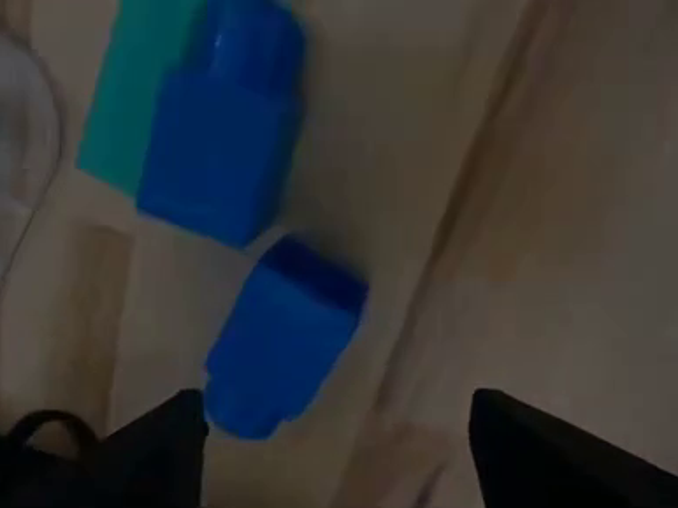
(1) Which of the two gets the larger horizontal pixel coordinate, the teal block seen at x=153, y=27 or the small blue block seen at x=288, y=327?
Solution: the small blue block
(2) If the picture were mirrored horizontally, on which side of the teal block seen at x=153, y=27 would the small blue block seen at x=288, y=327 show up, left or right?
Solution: left
